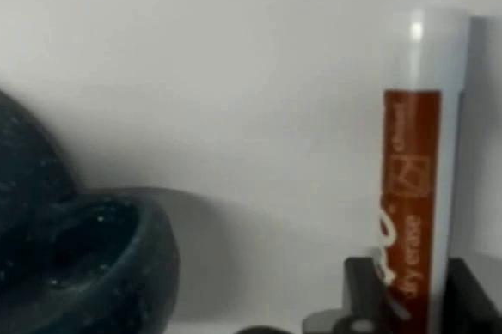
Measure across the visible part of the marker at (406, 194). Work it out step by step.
Physical size ≈ 1.7 cm
Opposite edges: (380, 192), (452, 199)
Size in pixels = sqrt((452 - 380)^2 + (199 - 192)^2) = 72 px
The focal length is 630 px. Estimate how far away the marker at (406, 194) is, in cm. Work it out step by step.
Depth = focal length * physical size / size in pixels = 630 * 1.7 / 72 = 14.9 cm
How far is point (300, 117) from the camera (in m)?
0.167
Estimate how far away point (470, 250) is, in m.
0.180
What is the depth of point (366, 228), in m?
0.181
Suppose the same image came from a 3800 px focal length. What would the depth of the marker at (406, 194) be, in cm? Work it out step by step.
Depth = focal length * physical size / size in pixels = 3800 * 1.7 / 72 = 89.7 cm
